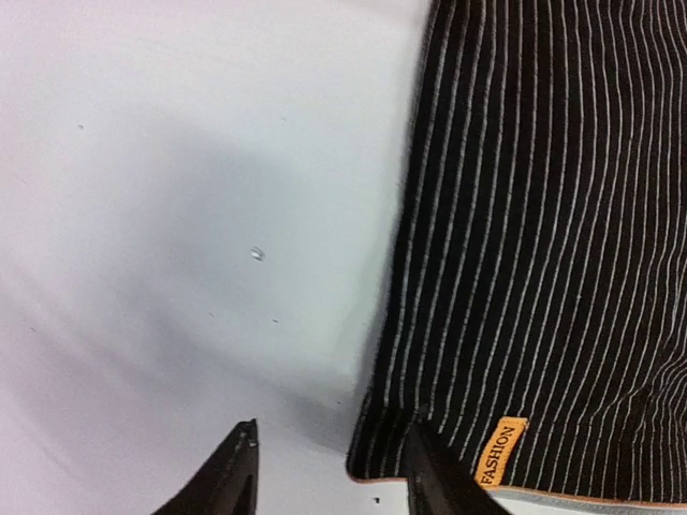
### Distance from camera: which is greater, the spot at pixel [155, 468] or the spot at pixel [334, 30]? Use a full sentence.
Between the spot at pixel [155, 468] and the spot at pixel [334, 30], the object deeper in the scene is the spot at pixel [155, 468].

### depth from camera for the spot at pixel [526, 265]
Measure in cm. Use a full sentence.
From the lens, the spot at pixel [526, 265] is about 9.5 cm away.

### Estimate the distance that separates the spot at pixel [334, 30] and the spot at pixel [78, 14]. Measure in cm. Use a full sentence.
The spot at pixel [78, 14] lies at a distance from the spot at pixel [334, 30] of about 12.2 cm.

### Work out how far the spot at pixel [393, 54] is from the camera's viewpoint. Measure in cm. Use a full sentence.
The camera is separated from the spot at pixel [393, 54] by 9.7 cm.

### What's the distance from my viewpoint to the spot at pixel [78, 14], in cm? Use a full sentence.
The spot at pixel [78, 14] appears at a camera distance of 11.2 cm.

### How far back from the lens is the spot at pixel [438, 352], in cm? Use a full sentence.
The camera sees the spot at pixel [438, 352] at a depth of 10.1 cm.

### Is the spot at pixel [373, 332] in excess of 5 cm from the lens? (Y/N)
Y.

